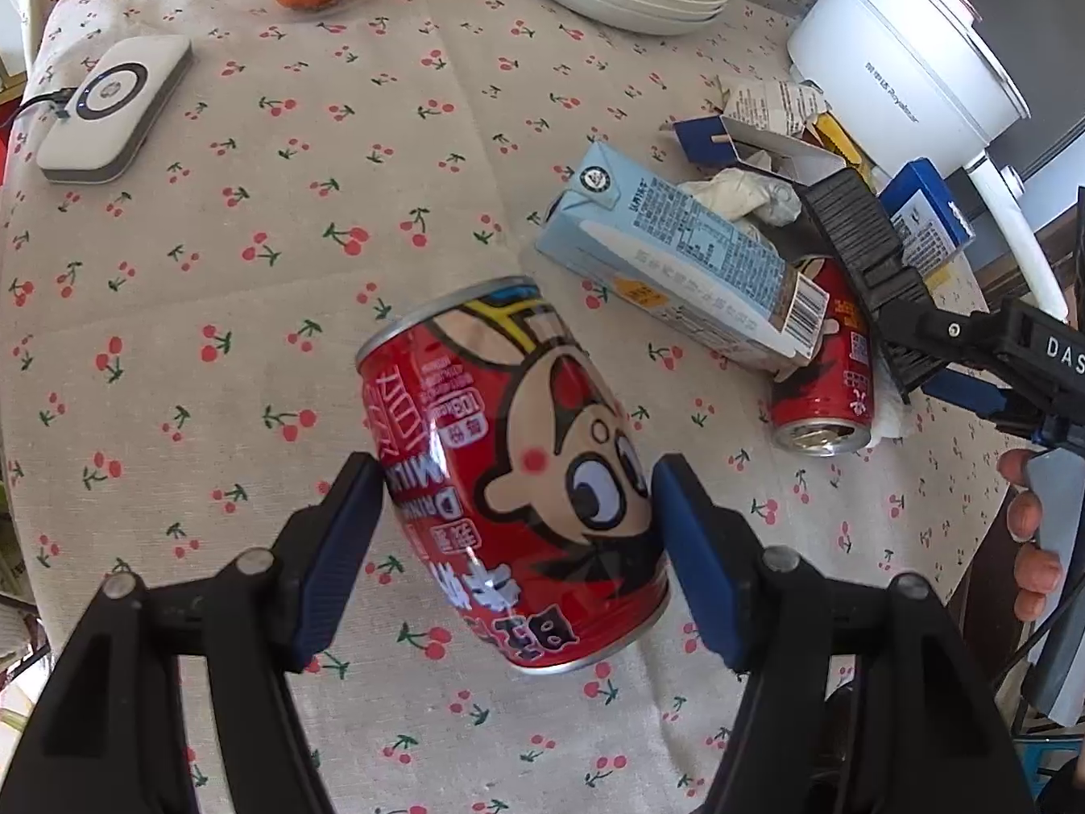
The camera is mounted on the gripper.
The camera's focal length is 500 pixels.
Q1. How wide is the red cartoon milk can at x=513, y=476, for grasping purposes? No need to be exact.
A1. It measures about 6 cm.

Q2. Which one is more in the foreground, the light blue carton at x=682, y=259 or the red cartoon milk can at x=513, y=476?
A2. Going with the red cartoon milk can.

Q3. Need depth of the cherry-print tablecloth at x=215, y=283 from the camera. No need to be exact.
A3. Roughly 16 cm.

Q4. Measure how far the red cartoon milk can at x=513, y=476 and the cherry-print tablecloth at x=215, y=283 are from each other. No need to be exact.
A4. Around 14 cm.

